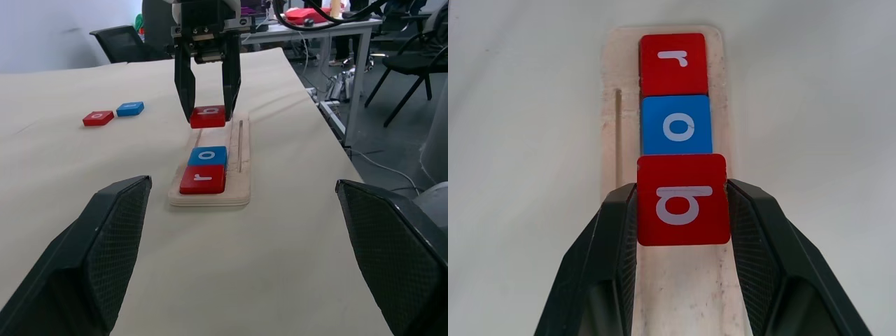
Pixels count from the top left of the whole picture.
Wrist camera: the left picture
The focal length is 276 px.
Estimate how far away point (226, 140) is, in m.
0.27
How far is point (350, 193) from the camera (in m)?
0.09
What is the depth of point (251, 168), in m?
0.24
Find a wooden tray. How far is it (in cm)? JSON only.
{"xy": [243, 175], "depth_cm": 21.9}
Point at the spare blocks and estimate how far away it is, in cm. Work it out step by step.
Location: (96, 118)
Opposite edges: (83, 118), (113, 118)
Apparent size = 113 - 83 = 30 px
Real size ~ 3.8 cm
Depth = focal length * real size / apparent size = 276 * 3.8 / 30 = 35.0 cm
